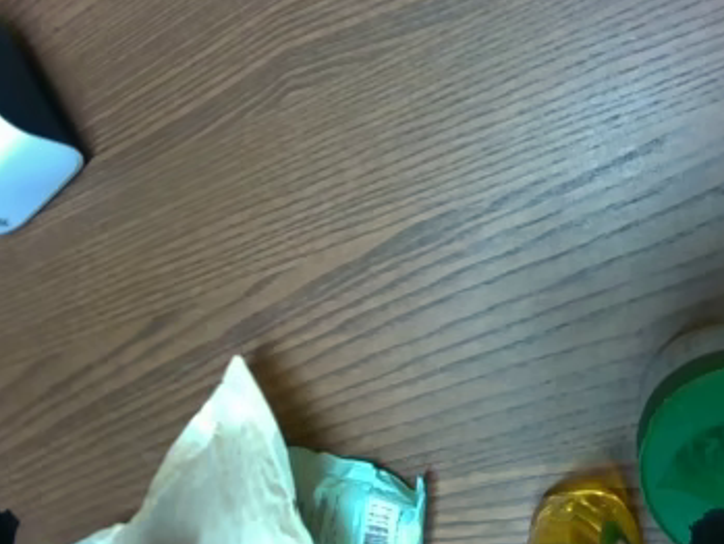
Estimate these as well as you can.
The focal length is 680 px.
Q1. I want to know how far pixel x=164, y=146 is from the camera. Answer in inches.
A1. Its depth is about 14.4 inches.

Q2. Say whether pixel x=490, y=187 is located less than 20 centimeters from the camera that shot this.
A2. no

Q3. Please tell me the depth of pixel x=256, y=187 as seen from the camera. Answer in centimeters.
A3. Estimated at 34.4 centimeters.

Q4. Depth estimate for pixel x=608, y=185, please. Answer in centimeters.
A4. Maybe 27.7 centimeters.

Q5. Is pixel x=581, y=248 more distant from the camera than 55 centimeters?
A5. no

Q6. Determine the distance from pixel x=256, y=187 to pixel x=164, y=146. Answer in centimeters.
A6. Looks like 6.2 centimeters.

